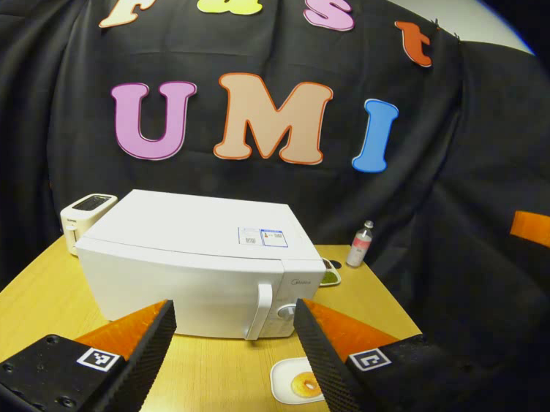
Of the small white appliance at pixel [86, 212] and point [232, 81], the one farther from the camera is point [232, 81].
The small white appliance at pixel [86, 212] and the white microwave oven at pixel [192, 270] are 447 millimetres apart.
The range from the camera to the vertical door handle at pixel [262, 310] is 327 millimetres.
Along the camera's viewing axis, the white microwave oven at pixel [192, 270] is 301 millimetres out.
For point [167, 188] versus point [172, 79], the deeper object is point [167, 188].
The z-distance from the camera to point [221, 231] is 396 millimetres.
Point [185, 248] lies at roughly 323 millimetres from the camera.
